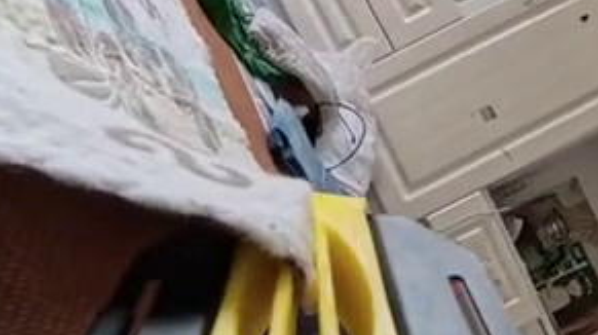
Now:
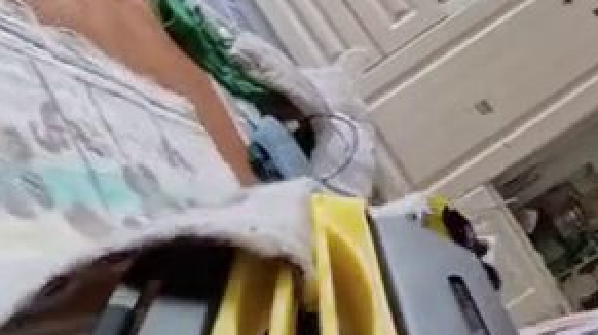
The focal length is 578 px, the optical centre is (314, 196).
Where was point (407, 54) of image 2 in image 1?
[418, 50]
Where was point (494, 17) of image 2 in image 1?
[508, 24]
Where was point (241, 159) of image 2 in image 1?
[260, 141]
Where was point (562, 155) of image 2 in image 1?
[551, 167]
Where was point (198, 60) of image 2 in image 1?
[223, 33]
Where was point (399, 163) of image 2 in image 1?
[397, 160]
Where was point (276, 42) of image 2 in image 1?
[288, 20]
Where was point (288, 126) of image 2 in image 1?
[299, 111]
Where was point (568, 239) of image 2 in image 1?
[548, 250]
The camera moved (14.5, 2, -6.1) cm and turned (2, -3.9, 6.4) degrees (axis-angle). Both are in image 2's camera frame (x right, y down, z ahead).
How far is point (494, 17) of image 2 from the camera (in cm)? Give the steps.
Same point in image 1: (508, 24)
Lens distortion: too large to triangulate
Depth ≈ 259.9 cm
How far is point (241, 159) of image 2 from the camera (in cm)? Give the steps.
Same point in image 1: (260, 141)
Lens distortion: small
Corrected for the turn = (260, 141) rotated by (-2, 3.9, -6.4) degrees = (295, 166)
Disparity in x = 295 − 241 = 54 px
Pixels from centre = 295 − 314 = -19 px
Depth = (focal length × move right − pixels from centre × move ahead) ÷ disparity = (578 × 14.5 − (-19) × (-6.1)) ÷ 54 = (8381 − 115.9) ÷ 54 = 8265.1 ÷ 54 = 153.1 cm
